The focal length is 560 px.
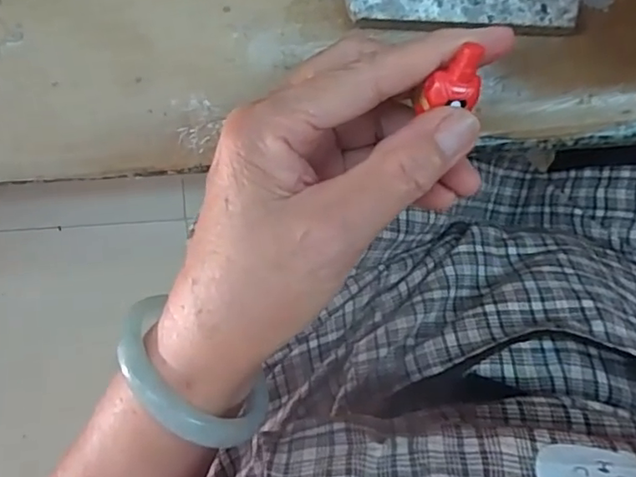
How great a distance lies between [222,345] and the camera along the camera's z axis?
184 millimetres

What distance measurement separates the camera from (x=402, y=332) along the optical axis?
1.055ft

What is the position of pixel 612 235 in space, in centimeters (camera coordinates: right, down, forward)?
(18.2, -0.5, 40.7)

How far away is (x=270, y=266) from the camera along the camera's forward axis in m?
0.174

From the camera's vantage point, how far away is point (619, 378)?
329 mm

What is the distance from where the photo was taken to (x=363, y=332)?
0.331 meters

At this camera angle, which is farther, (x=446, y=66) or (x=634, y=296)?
(x=634, y=296)

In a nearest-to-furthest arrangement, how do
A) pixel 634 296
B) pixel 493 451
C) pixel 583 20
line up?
1. pixel 493 451
2. pixel 583 20
3. pixel 634 296

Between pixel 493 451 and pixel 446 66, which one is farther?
pixel 493 451

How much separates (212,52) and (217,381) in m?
0.129

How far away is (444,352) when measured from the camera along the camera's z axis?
1.027 ft

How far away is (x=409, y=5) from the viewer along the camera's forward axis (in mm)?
212

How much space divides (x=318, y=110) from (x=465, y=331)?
7.20 inches

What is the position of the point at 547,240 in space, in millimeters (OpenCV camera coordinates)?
(134, -1, 378)

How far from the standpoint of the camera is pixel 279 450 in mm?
219

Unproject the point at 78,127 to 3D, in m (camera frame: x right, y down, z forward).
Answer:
(-0.102, -0.047, 0.221)

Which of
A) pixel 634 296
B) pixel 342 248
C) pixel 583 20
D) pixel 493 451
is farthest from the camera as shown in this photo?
pixel 634 296

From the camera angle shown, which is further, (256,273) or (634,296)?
(634,296)

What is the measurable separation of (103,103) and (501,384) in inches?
9.50

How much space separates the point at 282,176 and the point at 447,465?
0.109 metres

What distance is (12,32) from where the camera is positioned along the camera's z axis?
210mm

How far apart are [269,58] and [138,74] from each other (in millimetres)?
55

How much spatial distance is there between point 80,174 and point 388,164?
133 millimetres
